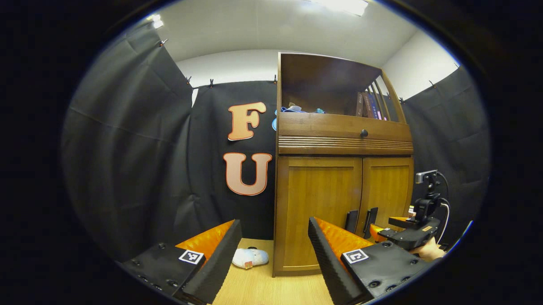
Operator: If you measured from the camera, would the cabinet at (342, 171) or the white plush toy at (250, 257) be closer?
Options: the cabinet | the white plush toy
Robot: the cabinet
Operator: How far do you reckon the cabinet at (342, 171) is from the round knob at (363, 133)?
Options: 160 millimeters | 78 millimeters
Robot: 160 millimeters
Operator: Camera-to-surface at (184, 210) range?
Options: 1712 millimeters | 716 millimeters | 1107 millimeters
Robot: 716 millimeters
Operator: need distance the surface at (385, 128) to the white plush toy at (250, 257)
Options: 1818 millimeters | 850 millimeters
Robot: 850 millimeters
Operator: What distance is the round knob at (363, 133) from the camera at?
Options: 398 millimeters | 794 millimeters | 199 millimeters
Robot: 398 millimeters
